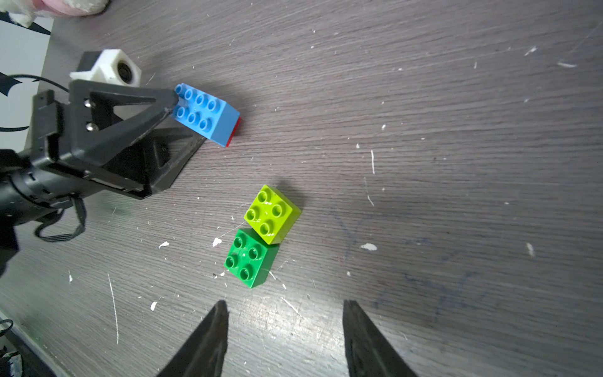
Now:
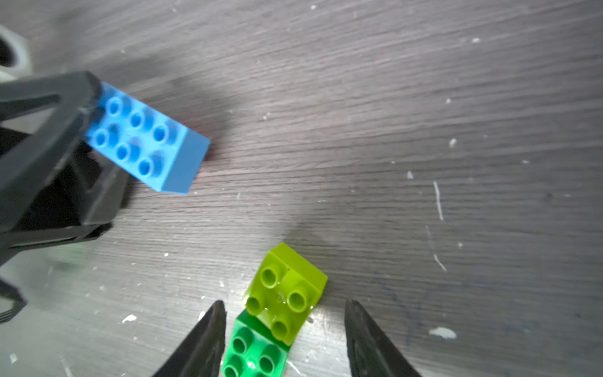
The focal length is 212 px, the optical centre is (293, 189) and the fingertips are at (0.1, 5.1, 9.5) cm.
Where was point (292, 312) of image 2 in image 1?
[273, 218]
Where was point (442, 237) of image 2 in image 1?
[373, 184]
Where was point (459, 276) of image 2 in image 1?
[381, 209]
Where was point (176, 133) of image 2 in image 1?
[220, 104]
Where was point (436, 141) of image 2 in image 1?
[374, 126]
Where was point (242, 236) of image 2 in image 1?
[251, 185]
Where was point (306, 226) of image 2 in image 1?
[292, 178]
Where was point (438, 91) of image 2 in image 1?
[377, 97]
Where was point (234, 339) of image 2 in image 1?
[235, 238]
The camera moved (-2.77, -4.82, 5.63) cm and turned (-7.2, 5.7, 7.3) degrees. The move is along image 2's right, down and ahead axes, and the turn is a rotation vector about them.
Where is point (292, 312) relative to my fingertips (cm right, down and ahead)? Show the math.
Same point in image 1: (273, 218)
Lens distortion: small
Without the rotation = (273, 218) rotated by (7.2, -5.7, -7.3) degrees = (254, 195)
Shift in y = 195 − 312 = -117 px
Pixels from centre = 195 − 189 = 6 px
Depth = (focal length × move down − pixels from centre × move ahead) / shift = (212 × (-4.82) − 6 × 5.63) / (-117) = (-1021.84 − 33.78) / (-117) = -1055.62 / (-117) = 9.0 cm
Right of the camera ≈ 0.0 cm
Down from the camera ≈ 4.9 cm
From the fingertips = (right, down, depth) − fingertips = (0.0, 4.9, 9.0) − (0.1, 5.1, 9.5) = (-0.1, -0.2, -0.5) cm
Would the fingertips close on that exact spot? yes
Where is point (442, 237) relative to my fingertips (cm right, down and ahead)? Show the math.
Same point in image 1: (373, 184)
Lens distortion: small
Without the rotation = (373, 184) rotated by (7.2, -5.7, -7.3) degrees = (348, 149)
Shift in x = 348 − 442 = -94 px
Pixels from centre = 348 − 293 = 55 px
Depth = (focal length × move right − pixels from centre × move ahead) / shift = (212 × (-2.77) − 55 × 5.63) / (-94) = (-587.24 − 309.65) / (-94) = -896.89 / (-94) = 9.5 cm
Right of the camera ≈ 6.8 cm
Down from the camera ≈ 2.0 cm
From the fingertips = (right, down, depth) − fingertips = (6.8, 2.0, 9.5) − (0.1, 5.1, 9.5) = (6.7, -3.1, 0.0) cm
Would the fingertips close on that exact spot? no
